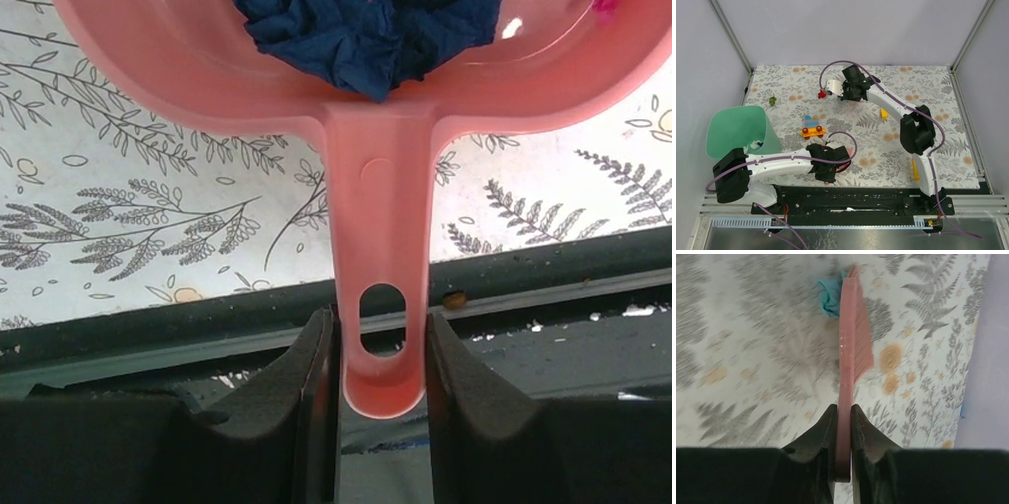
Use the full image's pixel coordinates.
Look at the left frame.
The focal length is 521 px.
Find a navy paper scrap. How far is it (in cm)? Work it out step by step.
Location: (372, 29)
Edges: (246, 29), (495, 29)
Size in pixels = 495 - 246 = 249 px
Physical size ≈ 5.8 cm
Depth = focal length * physical size / size in pixels = 521 * 5.8 / 249 = 12.1 cm
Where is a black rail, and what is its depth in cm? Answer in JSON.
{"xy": [662, 306], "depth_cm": 19.5}
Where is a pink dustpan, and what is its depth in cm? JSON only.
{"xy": [240, 65], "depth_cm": 12.8}
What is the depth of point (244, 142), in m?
0.159
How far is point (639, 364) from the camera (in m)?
0.212
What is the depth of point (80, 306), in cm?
19.8
